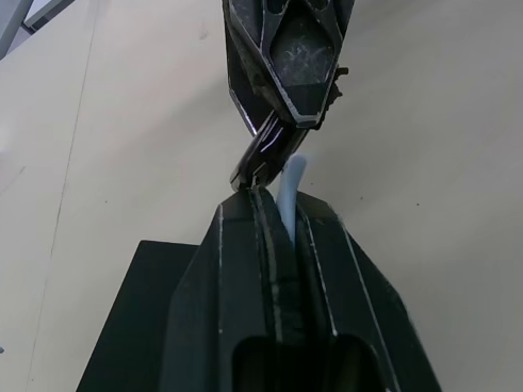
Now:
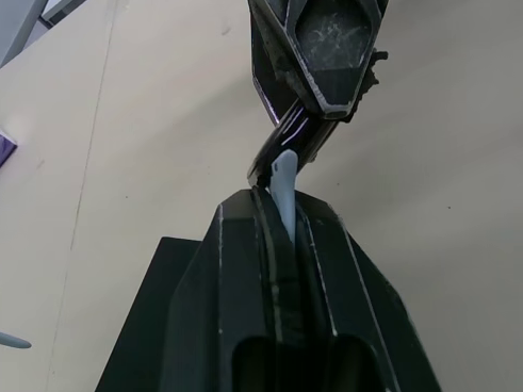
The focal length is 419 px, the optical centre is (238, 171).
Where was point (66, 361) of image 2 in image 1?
[46, 366]
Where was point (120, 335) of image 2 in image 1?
[99, 337]
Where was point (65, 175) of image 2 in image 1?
[46, 181]
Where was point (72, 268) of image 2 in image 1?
[53, 274]
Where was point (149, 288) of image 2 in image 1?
[128, 290]
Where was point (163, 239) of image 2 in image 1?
[142, 242]
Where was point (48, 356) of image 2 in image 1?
[28, 361]
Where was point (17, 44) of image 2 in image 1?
out of view
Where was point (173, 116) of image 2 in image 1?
[152, 121]
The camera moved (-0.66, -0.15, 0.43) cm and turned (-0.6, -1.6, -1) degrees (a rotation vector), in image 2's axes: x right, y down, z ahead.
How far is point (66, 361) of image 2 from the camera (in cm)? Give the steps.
In image 1: (46, 366)
Lens distortion: small
With the camera's turn undone = (46, 366) rotated by (0.6, 1.6, 1) degrees = (58, 355)
Shift in x = 58 - 66 = -8 px, too small to triangulate
Estimated depth ≈ 23.0 cm
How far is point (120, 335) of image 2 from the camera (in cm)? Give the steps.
In image 1: (99, 337)
Lens distortion: small
With the camera's turn undone = (99, 337) rotated by (0.6, 1.6, 1) degrees = (110, 328)
Shift in x = 110 - 120 = -10 px
Pixels from centre = 110 - 238 = -128 px
Depth = (focal length × move right - pixels from centre × move ahead) / shift = (419 × (-0.66) - (-128) × 0.43) / (-10) = (-276.54 - (-55.04)) / (-10) = -221.5 / (-10) = 22.1 cm
